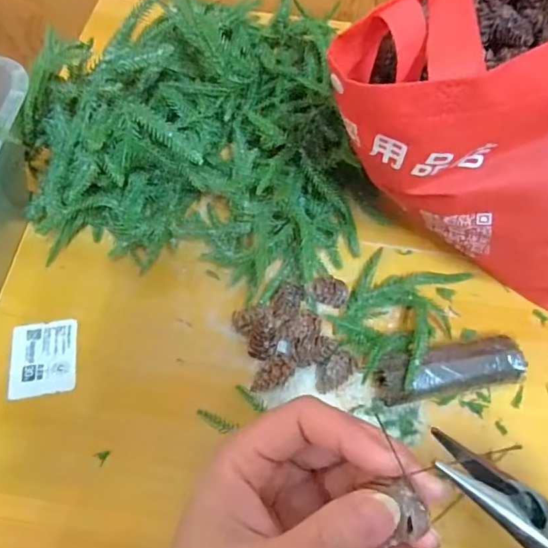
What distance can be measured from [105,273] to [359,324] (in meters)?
0.218

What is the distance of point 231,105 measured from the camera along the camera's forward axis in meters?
0.452

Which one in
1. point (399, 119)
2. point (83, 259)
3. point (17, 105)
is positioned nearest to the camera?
point (399, 119)

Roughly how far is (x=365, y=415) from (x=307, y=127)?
0.243 meters

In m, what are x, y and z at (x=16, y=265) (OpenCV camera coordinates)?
(-0.219, -0.007, 0.443)

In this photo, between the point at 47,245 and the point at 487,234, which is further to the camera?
the point at 47,245

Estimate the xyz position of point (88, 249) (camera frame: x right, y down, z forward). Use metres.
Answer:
(-0.162, -0.021, 0.452)

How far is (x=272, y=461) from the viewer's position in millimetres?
195

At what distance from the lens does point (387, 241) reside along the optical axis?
455mm

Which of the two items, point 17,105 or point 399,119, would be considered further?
point 17,105

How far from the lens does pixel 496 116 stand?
27.9 cm

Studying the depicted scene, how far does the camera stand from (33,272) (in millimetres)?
442

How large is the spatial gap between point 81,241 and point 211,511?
32.4 centimetres

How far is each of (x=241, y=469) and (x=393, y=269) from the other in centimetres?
28.0

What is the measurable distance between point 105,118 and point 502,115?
0.274 m

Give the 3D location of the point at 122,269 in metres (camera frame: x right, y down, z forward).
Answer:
(-0.130, -0.004, 0.445)

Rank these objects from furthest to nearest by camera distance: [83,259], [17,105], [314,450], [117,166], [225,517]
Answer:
1. [83,259]
2. [117,166]
3. [17,105]
4. [314,450]
5. [225,517]

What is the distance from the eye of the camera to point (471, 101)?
0.859 ft

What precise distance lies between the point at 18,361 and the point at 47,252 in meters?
0.097

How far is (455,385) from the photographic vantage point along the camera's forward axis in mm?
376

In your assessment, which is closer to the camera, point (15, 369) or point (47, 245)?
point (15, 369)

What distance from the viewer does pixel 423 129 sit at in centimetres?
28.0

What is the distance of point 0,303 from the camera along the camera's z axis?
428mm
